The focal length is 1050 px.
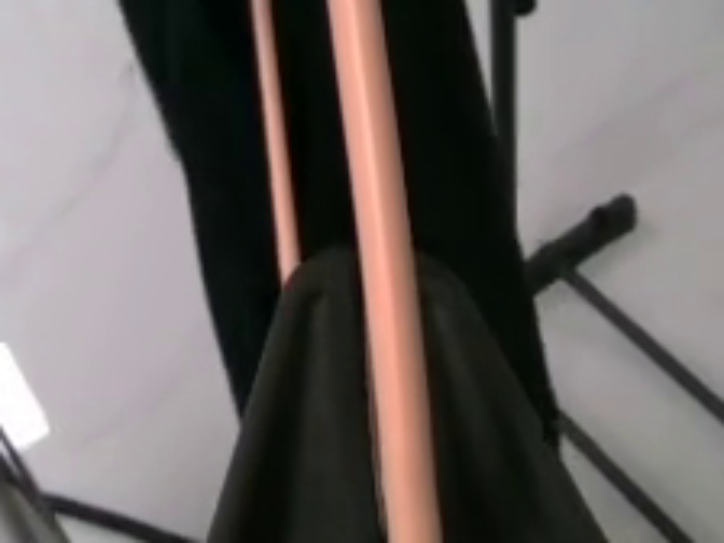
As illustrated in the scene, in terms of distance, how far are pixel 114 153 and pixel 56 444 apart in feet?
1.549

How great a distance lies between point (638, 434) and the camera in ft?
3.974

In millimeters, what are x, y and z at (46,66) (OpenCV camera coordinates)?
(-516, -334, 1671)

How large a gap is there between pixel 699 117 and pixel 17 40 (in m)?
1.078

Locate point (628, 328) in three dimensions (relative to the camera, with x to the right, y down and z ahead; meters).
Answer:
(0.316, 0.069, 1.282)

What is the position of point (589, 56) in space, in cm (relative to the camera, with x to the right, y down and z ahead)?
(32.4, -31.0, 155.3)

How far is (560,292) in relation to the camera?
1.333m

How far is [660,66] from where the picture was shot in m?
1.525

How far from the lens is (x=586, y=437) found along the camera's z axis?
121.1cm

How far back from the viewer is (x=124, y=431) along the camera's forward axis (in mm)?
1281

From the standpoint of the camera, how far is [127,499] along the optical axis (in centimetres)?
122.9

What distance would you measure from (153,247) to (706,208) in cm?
73.5

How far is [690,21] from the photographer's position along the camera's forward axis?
5.119 feet

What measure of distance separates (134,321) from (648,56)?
818 millimetres

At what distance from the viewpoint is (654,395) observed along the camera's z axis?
48.53 inches

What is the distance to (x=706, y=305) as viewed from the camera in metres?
1.305

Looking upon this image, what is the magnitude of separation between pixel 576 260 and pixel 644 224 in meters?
0.106
